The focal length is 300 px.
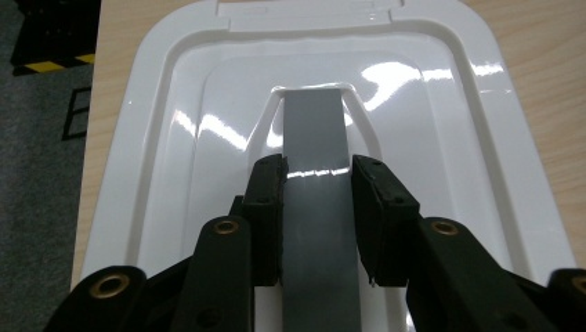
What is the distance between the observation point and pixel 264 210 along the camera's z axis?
0.240 ft

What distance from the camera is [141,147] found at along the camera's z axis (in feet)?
0.521

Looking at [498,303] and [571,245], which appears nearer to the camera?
[498,303]

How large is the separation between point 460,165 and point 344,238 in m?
0.091

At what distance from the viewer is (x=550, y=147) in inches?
6.26

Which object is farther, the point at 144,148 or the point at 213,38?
the point at 213,38

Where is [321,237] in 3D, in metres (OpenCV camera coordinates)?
(0.009, 0.022, 0.093)

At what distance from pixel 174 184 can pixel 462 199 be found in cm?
14.2

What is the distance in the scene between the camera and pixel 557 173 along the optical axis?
6.00 inches

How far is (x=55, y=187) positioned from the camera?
0.876 metres

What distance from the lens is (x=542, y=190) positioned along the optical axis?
0.138 metres

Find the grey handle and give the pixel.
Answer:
[315, 145]

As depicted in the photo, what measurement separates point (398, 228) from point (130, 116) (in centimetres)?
15.6

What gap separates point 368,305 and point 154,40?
0.189 meters

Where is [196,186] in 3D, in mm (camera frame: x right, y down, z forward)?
(-49, 10, 152)

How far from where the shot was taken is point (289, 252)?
91 mm

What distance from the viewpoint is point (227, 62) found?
0.182 meters

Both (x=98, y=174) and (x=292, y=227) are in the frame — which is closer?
(x=292, y=227)
